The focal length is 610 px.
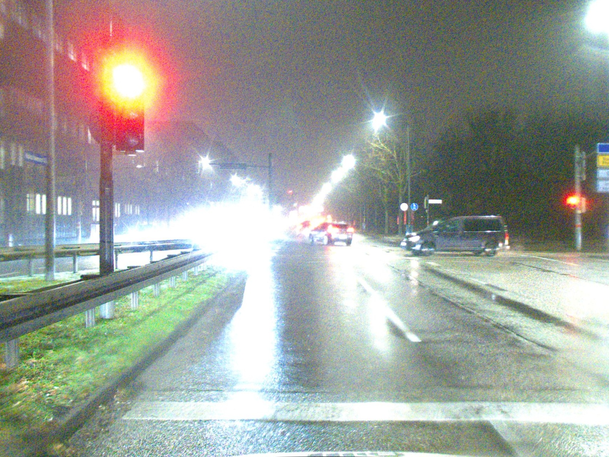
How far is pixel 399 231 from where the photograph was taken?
5280cm

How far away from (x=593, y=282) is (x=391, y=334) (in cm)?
974

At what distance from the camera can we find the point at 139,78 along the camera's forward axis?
8.67 metres

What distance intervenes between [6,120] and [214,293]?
146ft

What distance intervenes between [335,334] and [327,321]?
1.06 m

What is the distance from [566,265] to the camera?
21006mm

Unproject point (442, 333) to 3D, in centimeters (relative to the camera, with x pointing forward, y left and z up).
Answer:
(897, -203, -146)

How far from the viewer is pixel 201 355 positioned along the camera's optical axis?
7.29m

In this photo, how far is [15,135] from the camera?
51.7m

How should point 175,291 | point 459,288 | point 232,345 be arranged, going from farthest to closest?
point 459,288, point 175,291, point 232,345

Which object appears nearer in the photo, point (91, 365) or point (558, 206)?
point (91, 365)

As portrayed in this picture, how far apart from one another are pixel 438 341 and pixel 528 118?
50.9 metres

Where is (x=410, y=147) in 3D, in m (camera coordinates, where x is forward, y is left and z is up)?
(58.39, -10.18, 7.41)

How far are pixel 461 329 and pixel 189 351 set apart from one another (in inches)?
160

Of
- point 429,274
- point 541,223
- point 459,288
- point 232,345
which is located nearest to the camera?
point 232,345

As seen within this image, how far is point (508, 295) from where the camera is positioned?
1327 centimetres

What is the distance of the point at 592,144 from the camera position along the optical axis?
84.5ft

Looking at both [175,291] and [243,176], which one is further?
[243,176]

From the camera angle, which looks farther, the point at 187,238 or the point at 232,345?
the point at 187,238

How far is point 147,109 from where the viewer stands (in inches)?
346

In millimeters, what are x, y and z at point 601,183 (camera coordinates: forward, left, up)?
(25605, -12590, 1815)

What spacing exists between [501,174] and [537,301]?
2130 inches

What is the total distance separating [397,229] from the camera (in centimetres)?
5289
